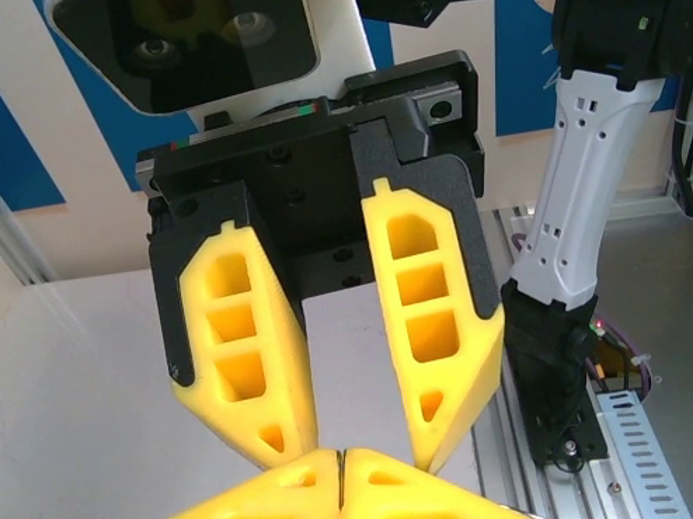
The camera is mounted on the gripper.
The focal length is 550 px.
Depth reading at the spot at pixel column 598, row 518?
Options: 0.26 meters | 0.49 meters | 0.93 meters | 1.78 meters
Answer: 0.49 meters
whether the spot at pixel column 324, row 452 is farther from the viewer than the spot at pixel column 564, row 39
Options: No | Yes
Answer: No
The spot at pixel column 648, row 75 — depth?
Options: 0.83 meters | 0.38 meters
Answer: 0.38 meters
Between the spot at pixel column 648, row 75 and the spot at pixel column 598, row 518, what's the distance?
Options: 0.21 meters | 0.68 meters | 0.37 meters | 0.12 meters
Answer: 0.37 meters
